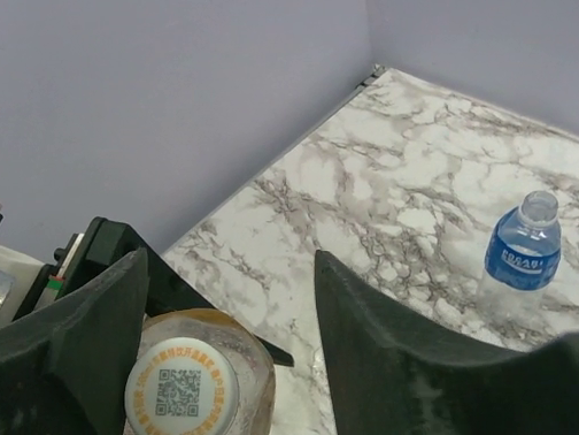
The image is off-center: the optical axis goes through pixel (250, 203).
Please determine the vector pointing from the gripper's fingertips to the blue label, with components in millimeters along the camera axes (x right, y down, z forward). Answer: 272, 47, 285
